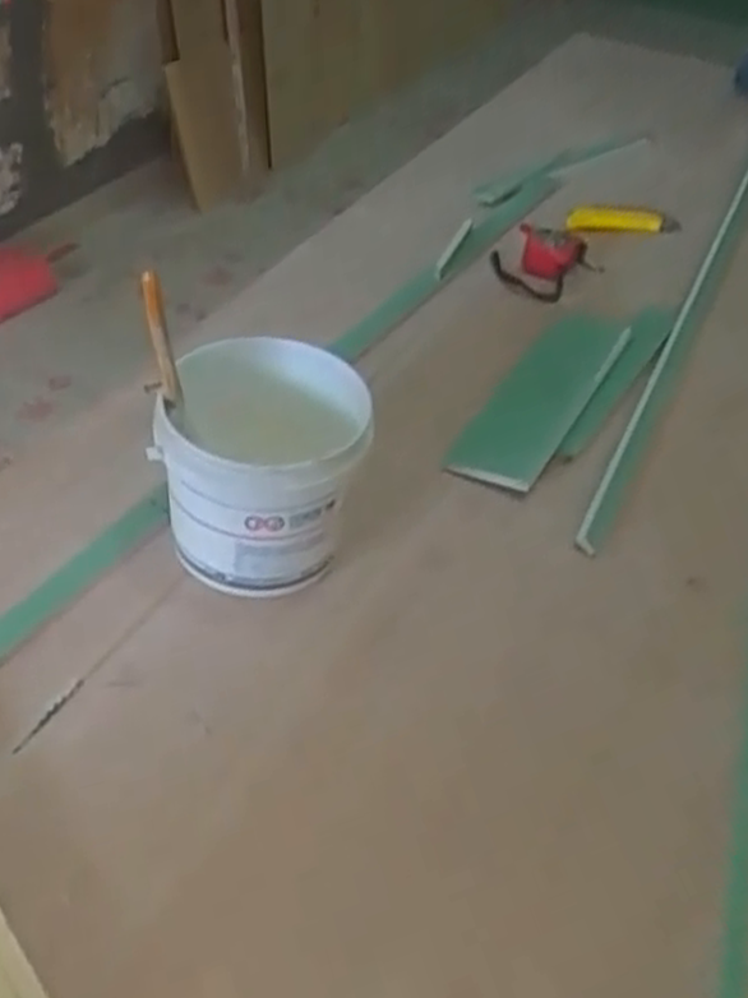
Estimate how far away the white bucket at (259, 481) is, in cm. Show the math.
Edges: (259, 335), (259, 595)
Real size: about 20.4 cm
Size in pixels = 595 - 335 = 260 px
Focal length: about 1010 px
Distance = focal length * real size / size in pixels = 1010 * 20.4 / 260 = 79.2 cm
